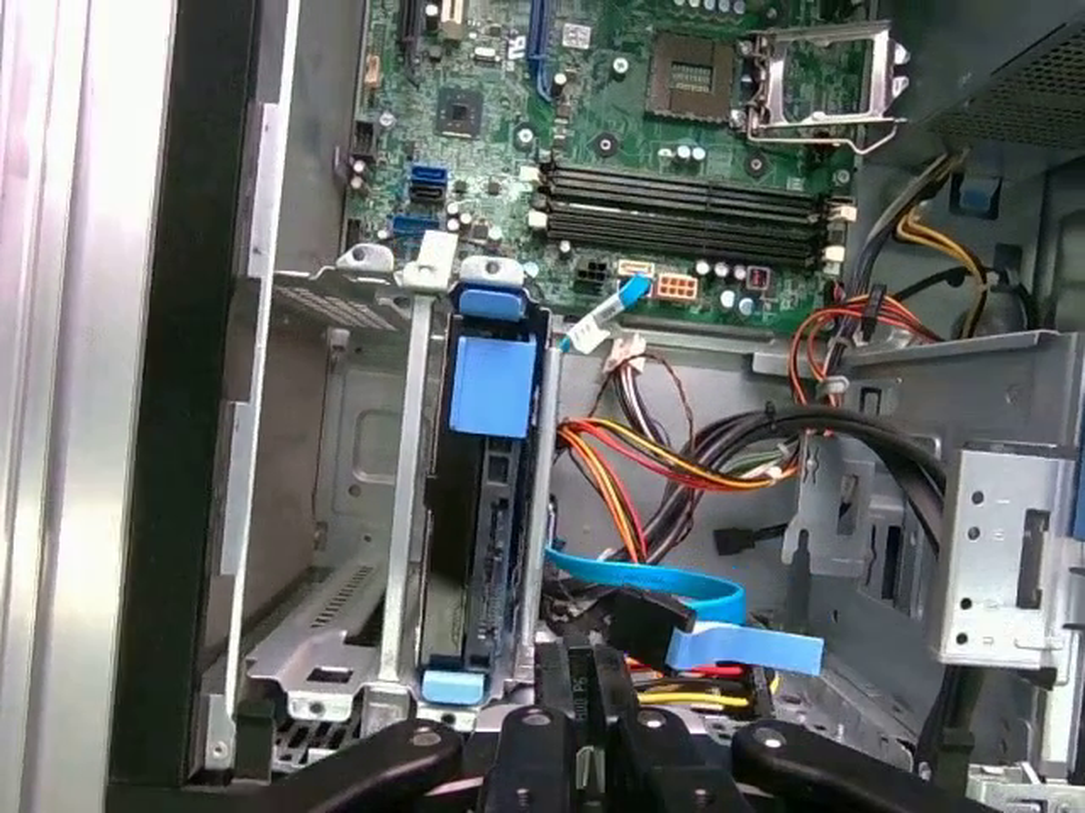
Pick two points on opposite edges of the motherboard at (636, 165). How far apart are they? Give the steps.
Physical span ≈ 24.2 cm
Edges: (351, 165), (853, 165)
Span in the image = 853 - 351 = 502 px
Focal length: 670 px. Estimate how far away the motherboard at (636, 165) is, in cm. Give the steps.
Depth = focal length * physical span / span in the image = 670 * 24.2 / 502 = 32.3 cm
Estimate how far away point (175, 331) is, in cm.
16.3
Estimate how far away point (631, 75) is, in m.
0.325
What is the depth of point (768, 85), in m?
0.322
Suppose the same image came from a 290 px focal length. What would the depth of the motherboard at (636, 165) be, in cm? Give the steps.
Depth = focal length * physical span / span in the image = 290 * 24.2 / 502 = 14.0 cm
